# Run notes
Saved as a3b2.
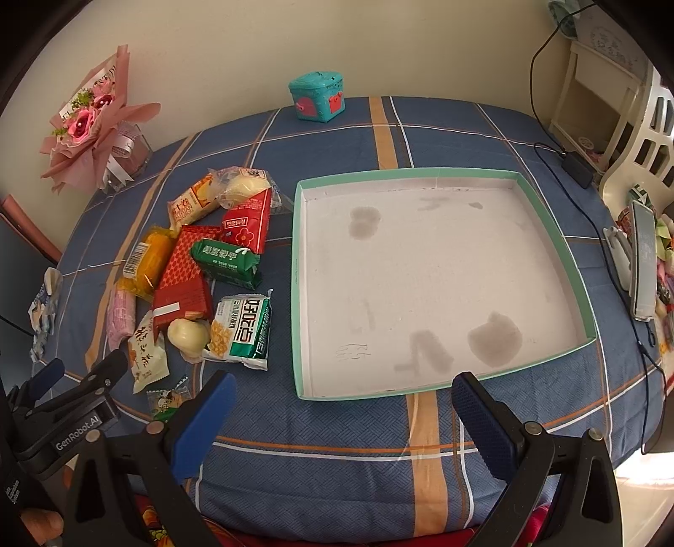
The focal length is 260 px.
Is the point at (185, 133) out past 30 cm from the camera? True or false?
true
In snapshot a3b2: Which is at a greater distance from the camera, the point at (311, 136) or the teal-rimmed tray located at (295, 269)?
Comparing how far the point at (311, 136) and the teal-rimmed tray located at (295, 269) are from the camera, the farther is the point at (311, 136).
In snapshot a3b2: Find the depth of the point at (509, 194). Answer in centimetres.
Seen from the camera, the point at (509, 194) lies at a depth of 27.2 cm.
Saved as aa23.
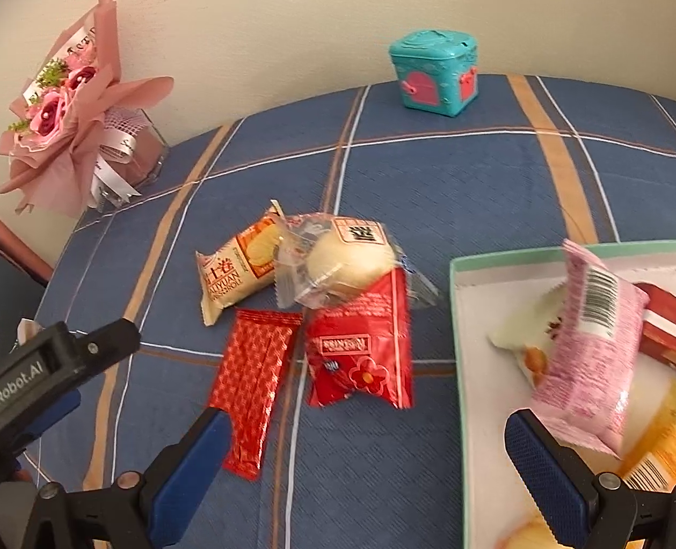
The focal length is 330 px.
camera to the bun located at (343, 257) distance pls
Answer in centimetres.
Looking through the camera, the bun located at (343, 257) is about 18.4 cm away.
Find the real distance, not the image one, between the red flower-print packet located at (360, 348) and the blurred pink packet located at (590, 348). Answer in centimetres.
The red flower-print packet located at (360, 348) and the blurred pink packet located at (590, 348) are 11.4 cm apart.
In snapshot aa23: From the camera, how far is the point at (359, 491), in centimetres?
Along the camera's viewing axis, the point at (359, 491) is 16.2 cm out.
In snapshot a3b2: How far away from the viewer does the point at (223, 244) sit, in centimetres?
The distance from the camera to the point at (223, 244) comes out to 23.0 cm.
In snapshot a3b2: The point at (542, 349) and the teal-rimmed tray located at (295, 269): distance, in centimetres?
The straight-line distance between the point at (542, 349) and the teal-rimmed tray located at (295, 269) is 24.8 cm.
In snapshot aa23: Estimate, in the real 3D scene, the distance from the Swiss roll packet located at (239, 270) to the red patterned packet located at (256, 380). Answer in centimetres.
The direct distance between the Swiss roll packet located at (239, 270) and the red patterned packet located at (256, 380) works out to 8.4 cm.
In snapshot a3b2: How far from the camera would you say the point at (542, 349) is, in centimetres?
In camera coordinates, the point at (542, 349) has a depth of 19.1 cm.
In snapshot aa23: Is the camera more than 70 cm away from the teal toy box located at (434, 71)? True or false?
false
